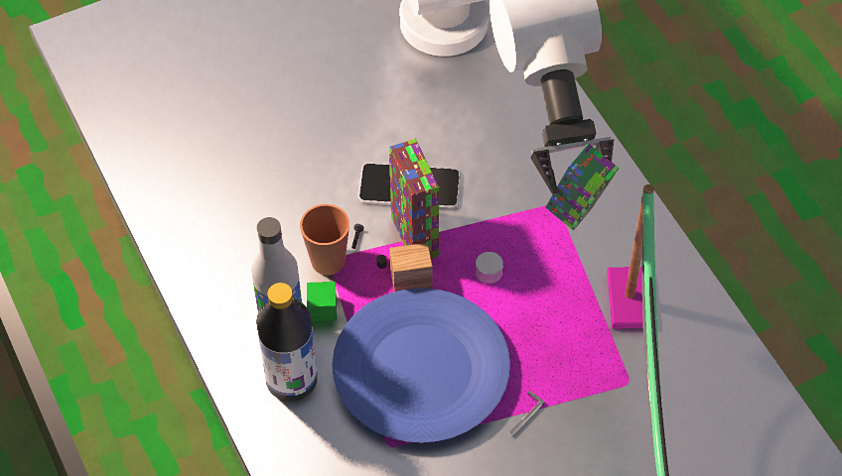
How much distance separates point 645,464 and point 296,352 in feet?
1.54

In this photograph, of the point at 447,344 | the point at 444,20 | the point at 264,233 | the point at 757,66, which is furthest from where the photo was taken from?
the point at 757,66

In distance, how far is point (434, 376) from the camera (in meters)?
2.28

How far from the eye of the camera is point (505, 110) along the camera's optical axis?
8.325 feet

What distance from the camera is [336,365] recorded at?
2277mm

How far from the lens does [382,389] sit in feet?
7.46

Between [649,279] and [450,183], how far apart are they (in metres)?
0.42

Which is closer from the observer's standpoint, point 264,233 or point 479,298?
point 264,233

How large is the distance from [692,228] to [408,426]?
1.24m

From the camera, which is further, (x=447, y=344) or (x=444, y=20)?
(x=444, y=20)

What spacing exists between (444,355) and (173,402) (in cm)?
95.1

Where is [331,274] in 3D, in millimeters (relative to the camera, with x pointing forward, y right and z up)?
(2376, -124, -50)

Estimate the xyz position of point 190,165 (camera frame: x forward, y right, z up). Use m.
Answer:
(2.485, -0.332, 0.105)

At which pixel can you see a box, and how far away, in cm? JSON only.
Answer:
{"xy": [414, 196], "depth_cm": 225.3}

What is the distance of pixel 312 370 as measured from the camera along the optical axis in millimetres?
2238

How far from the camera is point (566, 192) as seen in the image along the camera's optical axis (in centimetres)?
207.7

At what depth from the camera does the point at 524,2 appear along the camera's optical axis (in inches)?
82.36

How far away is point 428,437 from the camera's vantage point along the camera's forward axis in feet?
7.27

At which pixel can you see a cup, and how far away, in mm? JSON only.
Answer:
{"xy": [326, 237], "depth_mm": 2383}
